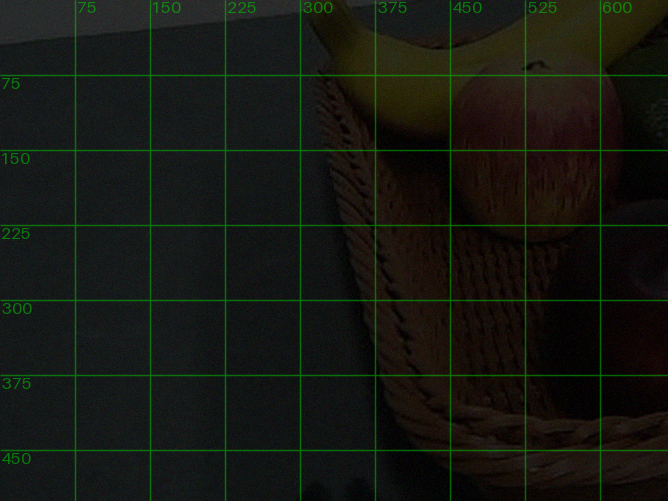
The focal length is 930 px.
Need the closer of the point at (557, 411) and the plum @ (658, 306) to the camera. the plum @ (658, 306)
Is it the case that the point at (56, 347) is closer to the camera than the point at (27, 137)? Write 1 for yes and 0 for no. 1
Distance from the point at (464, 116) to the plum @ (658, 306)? 133 mm
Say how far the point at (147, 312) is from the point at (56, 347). 38 mm
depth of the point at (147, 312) 377 mm
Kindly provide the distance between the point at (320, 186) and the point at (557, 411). 200 mm
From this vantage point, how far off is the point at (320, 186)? 461 mm
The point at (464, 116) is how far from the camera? 365 mm
